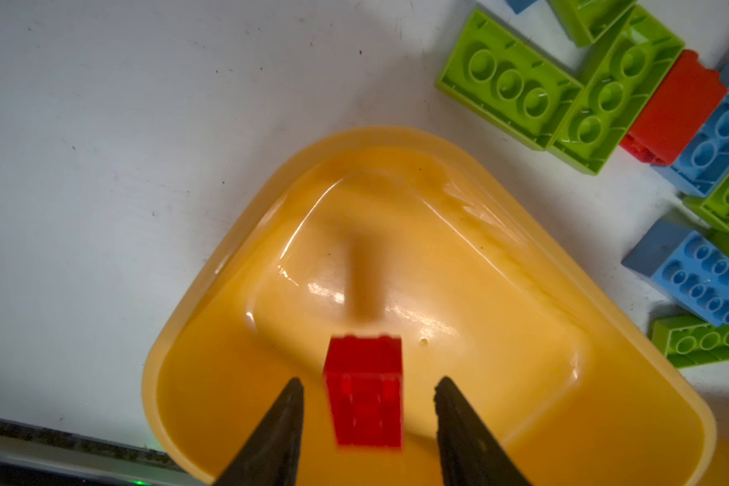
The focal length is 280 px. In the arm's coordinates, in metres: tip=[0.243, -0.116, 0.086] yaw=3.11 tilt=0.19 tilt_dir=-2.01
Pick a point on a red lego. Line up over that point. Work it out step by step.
Red lego: pixel (363, 368)
Spot straight below the gripper: (361, 343)
Offset right in the picture ≈ 0.000 m
Offset up in the picture ≈ -0.006 m
Picture right, in the arm's axes = (cos(yaw), sin(yaw)) = (cos(3.11), sin(3.11)) = (-1.000, 0.032)
Picture up, in the arm's axes = (-sin(yaw), cos(yaw)) = (-0.032, -1.000)
Move = offset right · picture right + offset up · picture up = 0.000 · (-1.000, 0.032) + (-0.006) · (-0.032, -1.000) = (0.000, 0.006) m
Goal = tip + move = (0.243, -0.116) + (0.000, 0.006) = (0.243, -0.110) m
Length of the move = √(0.000² + 0.006²) = 0.006 m
Already lined up (within 0.02 m)? 0.006 < 0.02, so yes
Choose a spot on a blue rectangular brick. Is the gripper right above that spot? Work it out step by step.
Blue rectangular brick: pixel (676, 258)
Spot straight below the gripper: (361, 343)
Offset right in the picture ≈ 0.175 m
Offset up in the picture ≈ 0.020 m
Picture right, in the arm's axes = (cos(yaw), sin(yaw)) = (cos(3.11), sin(3.11)) = (-1.000, 0.032)
Picture up, in the arm's axes = (-sin(yaw), cos(yaw)) = (-0.032, -1.000)
Move = offset right · picture right + offset up · picture up = 0.175 · (-1.000, 0.032) + 0.020 · (-0.032, -1.000) = (-0.176, -0.014) m
Goal = tip + move = (0.243, -0.116) + (-0.176, -0.014) = (0.067, -0.130) m
Length of the move = √((-0.176)² + (-0.014)²) = 0.177 m
Lined up (within 0.02 m)? 0.177 ≥ 0.02, so no
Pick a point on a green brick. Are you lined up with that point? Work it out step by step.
Green brick: pixel (692, 342)
Spot straight below the gripper: (361, 343)
Offset right in the picture ≈ 0.216 m
Offset up in the picture ≈ -0.039 m
Picture right, in the arm's axes = (cos(yaw), sin(yaw)) = (cos(3.11), sin(3.11)) = (-1.000, 0.032)
Picture up, in the arm's axes = (-sin(yaw), cos(yaw)) = (-0.032, -1.000)
Move = offset right · picture right + offset up · picture up = 0.216 · (-1.000, 0.032) + (-0.039) · (-0.032, -1.000) = (-0.215, 0.046) m
Goal = tip + move = (0.243, -0.116) + (-0.215, 0.046) = (0.028, -0.070) m
Length of the move = √((-0.215)² + 0.046²) = 0.220 m
Lined up (within 0.02 m)? 0.220 ≥ 0.02, so no
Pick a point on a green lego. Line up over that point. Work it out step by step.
Green lego: pixel (500, 78)
Spot straight below the gripper: (361, 343)
Offset right in the picture ≈ 0.068 m
Offset up in the picture ≈ 0.103 m
Picture right, in the arm's axes = (cos(yaw), sin(yaw)) = (cos(3.11), sin(3.11)) = (-1.000, 0.032)
Picture up, in the arm's axes = (-sin(yaw), cos(yaw)) = (-0.032, -1.000)
Move = offset right · picture right + offset up · picture up = 0.068 · (-1.000, 0.032) + 0.103 · (-0.032, -1.000) = (-0.071, -0.101) m
Goal = tip + move = (0.243, -0.116) + (-0.071, -0.101) = (0.172, -0.217) m
Length of the move = √((-0.071)² + (-0.101)²) = 0.123 m
Already lined up (within 0.02 m)? 0.123 ≥ 0.02, so no
